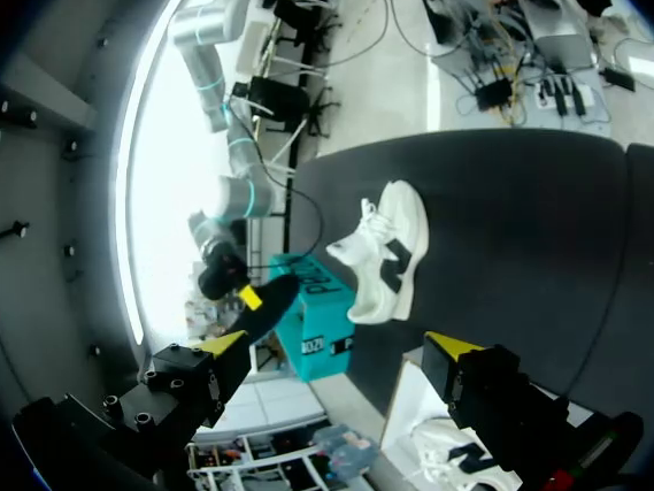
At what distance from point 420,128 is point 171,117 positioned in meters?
3.06

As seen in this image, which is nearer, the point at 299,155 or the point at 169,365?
the point at 169,365

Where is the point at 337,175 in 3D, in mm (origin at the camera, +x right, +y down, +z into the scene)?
(32, -222, 748)

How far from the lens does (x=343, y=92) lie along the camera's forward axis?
7.044 feet

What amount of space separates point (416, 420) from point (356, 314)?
29.7 cm

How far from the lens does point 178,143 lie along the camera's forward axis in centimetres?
257.3

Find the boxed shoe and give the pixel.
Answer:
(458, 466)

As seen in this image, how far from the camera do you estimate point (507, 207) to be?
0.28 meters

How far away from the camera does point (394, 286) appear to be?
43.8 cm

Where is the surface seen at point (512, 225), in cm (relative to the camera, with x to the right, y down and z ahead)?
(26.6, -2.8, 27.6)

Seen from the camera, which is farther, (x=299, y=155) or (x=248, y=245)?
(x=299, y=155)

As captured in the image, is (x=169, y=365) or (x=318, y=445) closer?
(x=169, y=365)

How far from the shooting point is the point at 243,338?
0.348ft

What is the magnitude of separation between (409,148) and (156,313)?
3.88 meters

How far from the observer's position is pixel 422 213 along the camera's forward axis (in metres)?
0.42

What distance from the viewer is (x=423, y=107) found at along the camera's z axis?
125.5 cm

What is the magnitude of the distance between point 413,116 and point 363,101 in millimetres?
689

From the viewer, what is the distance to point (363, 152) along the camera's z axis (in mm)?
613

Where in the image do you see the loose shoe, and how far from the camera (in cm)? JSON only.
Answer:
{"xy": [384, 250], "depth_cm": 43.4}
